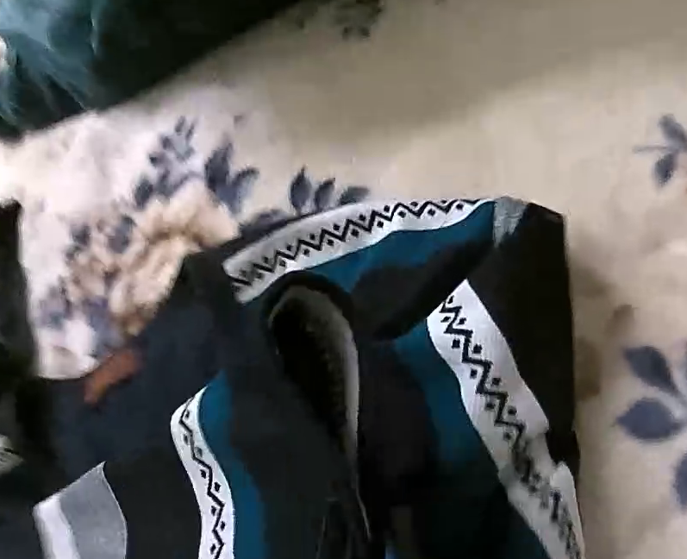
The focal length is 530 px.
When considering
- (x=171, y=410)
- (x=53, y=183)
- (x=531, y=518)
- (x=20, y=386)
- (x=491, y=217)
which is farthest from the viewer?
(x=53, y=183)

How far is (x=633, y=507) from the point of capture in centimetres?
17.9

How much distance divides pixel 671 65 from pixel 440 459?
23.8 centimetres

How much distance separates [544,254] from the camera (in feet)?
0.661

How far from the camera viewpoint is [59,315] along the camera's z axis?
349 millimetres

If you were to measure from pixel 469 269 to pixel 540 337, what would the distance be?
0.040m

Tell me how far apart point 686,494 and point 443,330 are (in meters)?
0.122

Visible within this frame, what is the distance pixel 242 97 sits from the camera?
33.2cm

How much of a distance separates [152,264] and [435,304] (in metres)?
0.191

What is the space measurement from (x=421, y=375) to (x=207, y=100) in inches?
9.90

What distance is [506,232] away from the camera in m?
0.212

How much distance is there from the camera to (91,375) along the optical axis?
30.4 centimetres

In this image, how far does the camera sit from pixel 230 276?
263 millimetres

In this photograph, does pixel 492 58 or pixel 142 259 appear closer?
pixel 492 58

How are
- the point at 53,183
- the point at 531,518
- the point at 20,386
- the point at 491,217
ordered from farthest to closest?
the point at 53,183, the point at 20,386, the point at 491,217, the point at 531,518

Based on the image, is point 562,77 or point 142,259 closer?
point 562,77

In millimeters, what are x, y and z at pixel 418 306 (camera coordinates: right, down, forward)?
(30, 11, 216)

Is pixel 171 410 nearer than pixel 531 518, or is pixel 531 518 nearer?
pixel 531 518

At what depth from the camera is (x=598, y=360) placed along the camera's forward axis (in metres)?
0.205

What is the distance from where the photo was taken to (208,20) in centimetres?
31.6

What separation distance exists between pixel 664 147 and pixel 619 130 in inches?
0.94

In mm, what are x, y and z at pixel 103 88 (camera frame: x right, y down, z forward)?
(-177, -149, 356)

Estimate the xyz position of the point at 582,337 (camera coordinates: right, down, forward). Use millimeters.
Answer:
(100, 22, 210)
